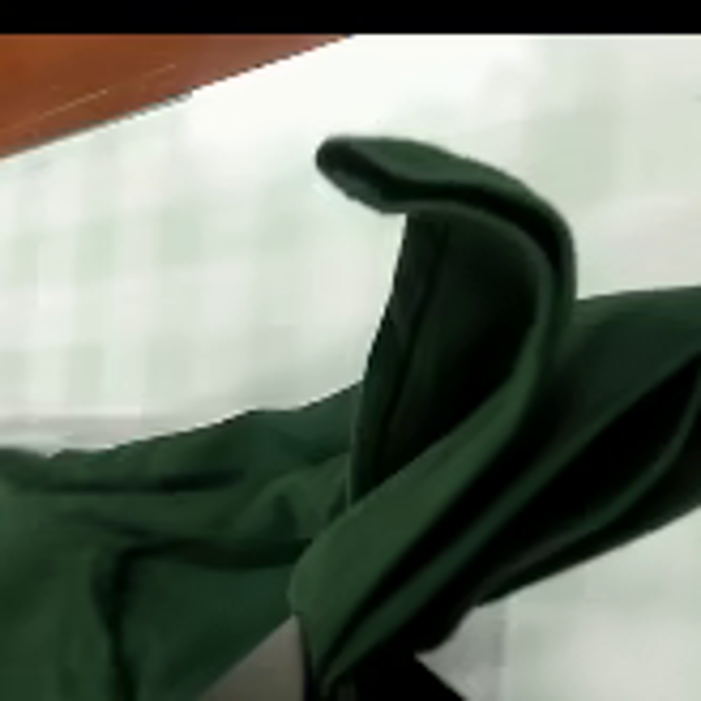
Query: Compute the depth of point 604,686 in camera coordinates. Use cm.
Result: 34.1 cm
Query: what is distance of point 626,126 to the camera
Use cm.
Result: 38.4 cm
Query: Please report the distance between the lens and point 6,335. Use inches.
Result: 25.6 in
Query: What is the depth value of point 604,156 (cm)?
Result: 38.8 cm
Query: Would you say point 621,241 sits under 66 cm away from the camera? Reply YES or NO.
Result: YES
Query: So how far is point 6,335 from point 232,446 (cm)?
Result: 24.4 cm
